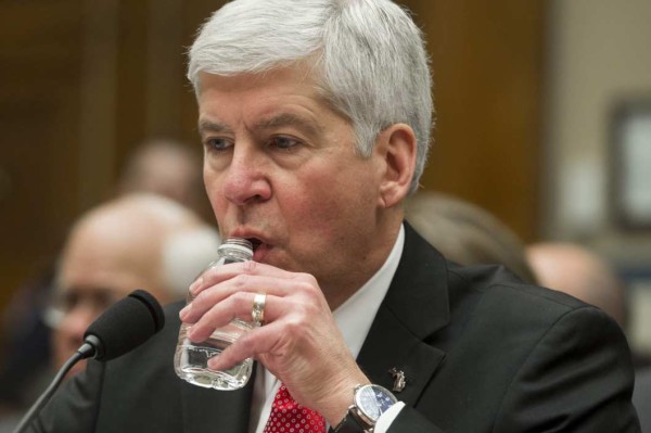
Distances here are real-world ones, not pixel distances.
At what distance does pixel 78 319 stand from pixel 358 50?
3.23 meters

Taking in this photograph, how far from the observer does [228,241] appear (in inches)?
201

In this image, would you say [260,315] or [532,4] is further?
[532,4]

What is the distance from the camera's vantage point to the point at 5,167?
16422mm

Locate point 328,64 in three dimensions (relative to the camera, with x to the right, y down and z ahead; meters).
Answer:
(0.01, -0.29, 5.19)

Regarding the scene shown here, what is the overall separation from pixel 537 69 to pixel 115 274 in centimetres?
570

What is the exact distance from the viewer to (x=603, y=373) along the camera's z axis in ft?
16.9

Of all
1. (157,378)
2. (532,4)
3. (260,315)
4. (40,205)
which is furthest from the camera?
(40,205)

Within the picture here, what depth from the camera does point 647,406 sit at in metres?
6.66

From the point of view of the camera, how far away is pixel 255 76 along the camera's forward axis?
5.15 metres

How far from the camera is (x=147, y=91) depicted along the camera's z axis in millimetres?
15734

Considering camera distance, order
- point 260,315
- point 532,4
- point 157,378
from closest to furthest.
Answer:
point 260,315
point 157,378
point 532,4

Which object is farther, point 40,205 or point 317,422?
point 40,205

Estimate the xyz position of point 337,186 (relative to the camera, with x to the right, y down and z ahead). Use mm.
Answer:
(24, -58, 5258)

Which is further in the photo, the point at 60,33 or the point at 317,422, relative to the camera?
the point at 60,33

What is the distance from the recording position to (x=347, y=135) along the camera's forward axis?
5266 mm

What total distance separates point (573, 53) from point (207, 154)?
8.49 meters

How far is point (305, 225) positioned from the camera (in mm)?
5195

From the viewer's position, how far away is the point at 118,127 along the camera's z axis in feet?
52.1

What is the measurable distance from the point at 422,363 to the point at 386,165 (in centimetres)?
41

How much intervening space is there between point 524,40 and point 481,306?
850cm

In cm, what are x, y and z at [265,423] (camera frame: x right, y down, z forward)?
(-12, 42, 550)

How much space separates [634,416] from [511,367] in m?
0.25
